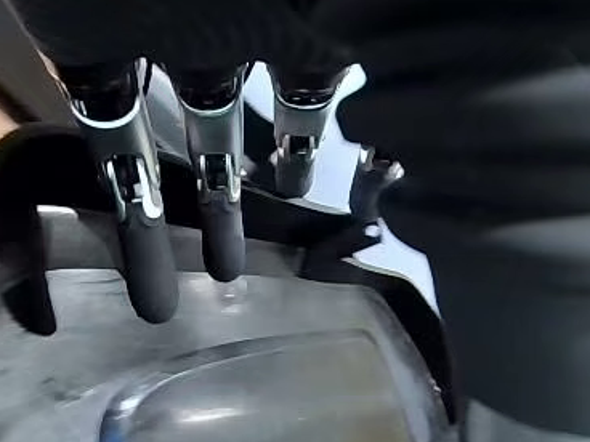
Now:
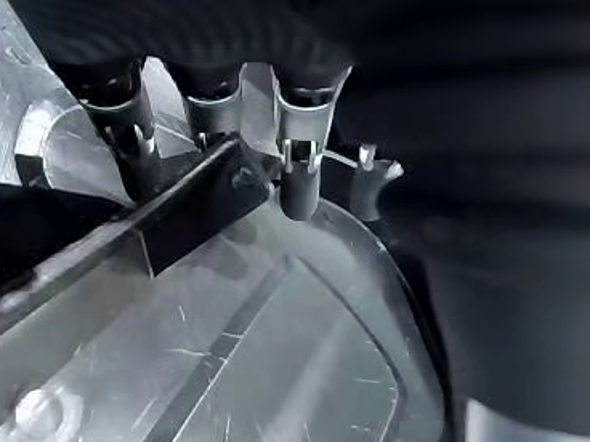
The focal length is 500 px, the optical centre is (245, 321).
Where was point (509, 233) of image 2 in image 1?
on the gripper
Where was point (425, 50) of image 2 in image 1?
on the gripper
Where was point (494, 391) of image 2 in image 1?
on the gripper
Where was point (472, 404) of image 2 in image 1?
on the gripper
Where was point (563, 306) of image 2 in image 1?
on the gripper
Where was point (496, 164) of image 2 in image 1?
on the gripper
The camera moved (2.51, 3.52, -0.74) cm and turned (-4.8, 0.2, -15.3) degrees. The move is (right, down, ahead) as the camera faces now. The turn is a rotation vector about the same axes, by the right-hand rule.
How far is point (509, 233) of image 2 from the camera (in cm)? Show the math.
Same point in image 1: it moves with the camera, so can't triangulate
Depth ~ 5.5 cm
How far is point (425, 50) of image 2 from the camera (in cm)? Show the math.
Same point in image 1: it moves with the camera, so can't triangulate
Depth ~ 5.2 cm
